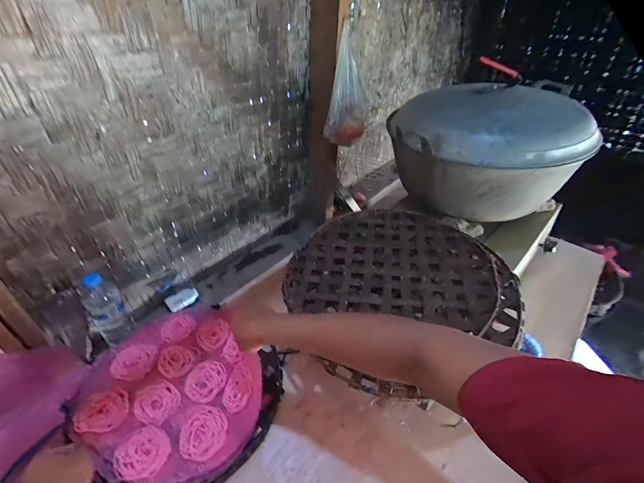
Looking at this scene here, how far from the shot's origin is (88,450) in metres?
0.49

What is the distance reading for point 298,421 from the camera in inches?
22.22

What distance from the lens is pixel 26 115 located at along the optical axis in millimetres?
533

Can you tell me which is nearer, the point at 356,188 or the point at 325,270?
the point at 325,270

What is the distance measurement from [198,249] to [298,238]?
335 millimetres

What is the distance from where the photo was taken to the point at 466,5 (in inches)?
62.65

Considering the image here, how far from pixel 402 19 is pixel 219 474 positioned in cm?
141.8

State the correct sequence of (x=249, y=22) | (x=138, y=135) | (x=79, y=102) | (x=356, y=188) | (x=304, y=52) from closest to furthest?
1. (x=79, y=102)
2. (x=138, y=135)
3. (x=249, y=22)
4. (x=304, y=52)
5. (x=356, y=188)

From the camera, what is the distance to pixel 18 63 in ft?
1.64

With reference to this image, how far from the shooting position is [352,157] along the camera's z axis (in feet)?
4.17

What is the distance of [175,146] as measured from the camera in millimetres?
745

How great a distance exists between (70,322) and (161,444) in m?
0.39

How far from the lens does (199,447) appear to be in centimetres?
51.5

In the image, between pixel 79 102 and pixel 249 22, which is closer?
pixel 79 102

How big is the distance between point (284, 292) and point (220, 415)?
0.23 m

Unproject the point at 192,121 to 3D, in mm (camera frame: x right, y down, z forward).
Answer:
(-294, -274, 747)

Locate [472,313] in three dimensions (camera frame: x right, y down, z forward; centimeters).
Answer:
(25.3, 12.1, 55.2)

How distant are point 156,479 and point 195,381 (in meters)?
0.15

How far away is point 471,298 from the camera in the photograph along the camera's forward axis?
0.57 m

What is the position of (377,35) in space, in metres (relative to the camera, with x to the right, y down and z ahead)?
(0.189, -0.695, 1.109)

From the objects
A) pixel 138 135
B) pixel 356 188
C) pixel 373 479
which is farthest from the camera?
pixel 356 188

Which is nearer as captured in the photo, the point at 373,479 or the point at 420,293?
the point at 373,479

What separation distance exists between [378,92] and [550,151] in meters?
0.78
